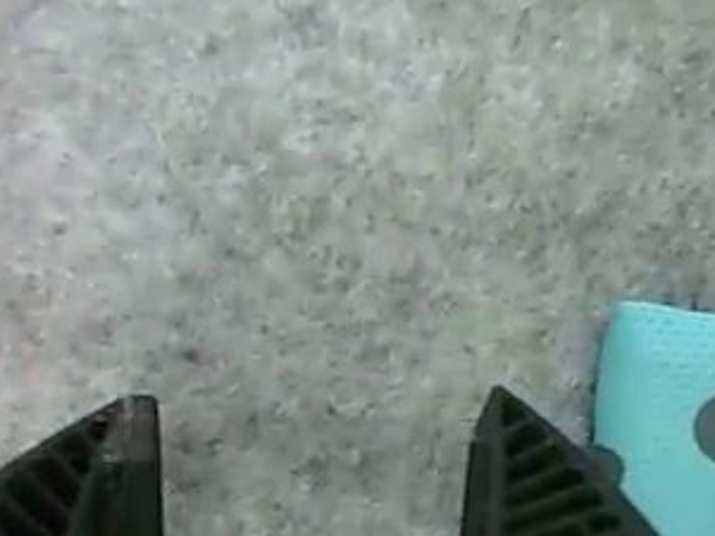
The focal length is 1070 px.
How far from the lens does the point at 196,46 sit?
0.463ft

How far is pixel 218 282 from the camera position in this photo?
14.6cm

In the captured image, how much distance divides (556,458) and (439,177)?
0.147 ft

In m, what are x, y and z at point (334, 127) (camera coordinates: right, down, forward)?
(-0.003, -0.019, 0.145)

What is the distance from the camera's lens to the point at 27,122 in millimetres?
140

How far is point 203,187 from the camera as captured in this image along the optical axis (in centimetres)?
14.4

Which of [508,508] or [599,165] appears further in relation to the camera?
[599,165]

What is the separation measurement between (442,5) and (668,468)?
70mm

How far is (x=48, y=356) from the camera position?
0.143 metres

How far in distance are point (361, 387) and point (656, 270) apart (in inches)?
1.74

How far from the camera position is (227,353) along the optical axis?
0.147m

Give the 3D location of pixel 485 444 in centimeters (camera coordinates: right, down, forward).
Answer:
(1.4, 2.0, 12.4)

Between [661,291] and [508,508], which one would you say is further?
[661,291]

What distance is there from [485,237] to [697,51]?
3.8 cm

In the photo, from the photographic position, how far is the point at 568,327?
0.155m

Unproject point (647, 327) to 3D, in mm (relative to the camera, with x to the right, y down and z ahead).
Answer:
(39, 8, 154)

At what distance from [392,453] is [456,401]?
0.012m

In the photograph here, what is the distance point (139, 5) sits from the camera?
0.140m

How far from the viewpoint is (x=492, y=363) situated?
154mm
